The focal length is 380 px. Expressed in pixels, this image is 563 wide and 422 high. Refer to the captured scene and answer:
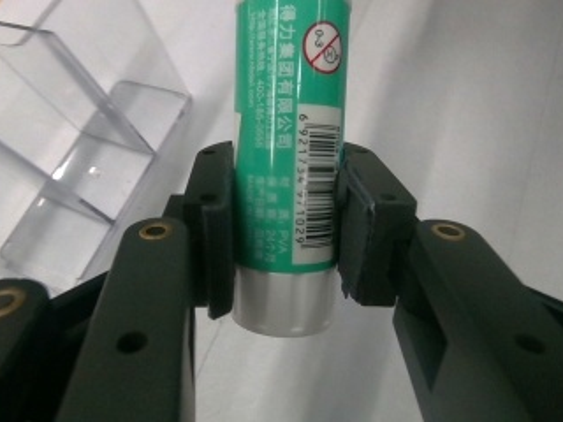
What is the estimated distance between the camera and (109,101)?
156 mm

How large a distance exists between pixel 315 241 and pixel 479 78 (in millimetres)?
138

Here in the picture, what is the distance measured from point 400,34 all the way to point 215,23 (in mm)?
109

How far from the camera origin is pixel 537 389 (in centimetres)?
4.7

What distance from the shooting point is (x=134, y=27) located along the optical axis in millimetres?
157

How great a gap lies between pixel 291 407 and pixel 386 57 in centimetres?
16.7

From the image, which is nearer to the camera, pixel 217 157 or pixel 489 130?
pixel 217 157

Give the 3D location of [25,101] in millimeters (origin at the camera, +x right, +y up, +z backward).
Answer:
(-87, 37, -123)

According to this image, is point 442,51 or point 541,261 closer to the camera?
point 541,261

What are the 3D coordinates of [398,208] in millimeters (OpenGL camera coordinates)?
(24, 1, -81)

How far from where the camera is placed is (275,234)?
9.2 cm

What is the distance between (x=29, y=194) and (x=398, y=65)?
0.17 m

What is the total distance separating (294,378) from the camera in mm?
141

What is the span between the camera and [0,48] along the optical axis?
0.11 m

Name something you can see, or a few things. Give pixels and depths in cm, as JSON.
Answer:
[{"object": "green glue stick", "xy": [287, 150], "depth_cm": 8.9}]

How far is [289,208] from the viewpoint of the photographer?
0.09 meters

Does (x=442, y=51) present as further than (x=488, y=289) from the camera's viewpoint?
Yes

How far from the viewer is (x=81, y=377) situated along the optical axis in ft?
0.14
